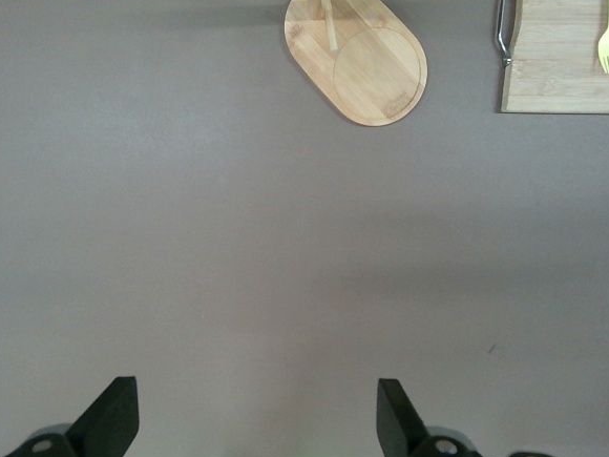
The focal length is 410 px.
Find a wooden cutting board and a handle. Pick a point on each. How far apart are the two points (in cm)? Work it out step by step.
Wooden cutting board: at (366, 62), depth ≈ 55.2 cm
Handle: at (502, 12), depth ≈ 54.3 cm
Difference across the image ≈ 19.2 cm
Depth difference = 55.2 − 54.3 = 0.9 cm
Total distance = √(difference across the image² + depth difference²) = √(19.2² + 0.9²) = 19.2 cm
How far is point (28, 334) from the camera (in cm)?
64.5
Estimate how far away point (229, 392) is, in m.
0.660
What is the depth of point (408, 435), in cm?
11.4
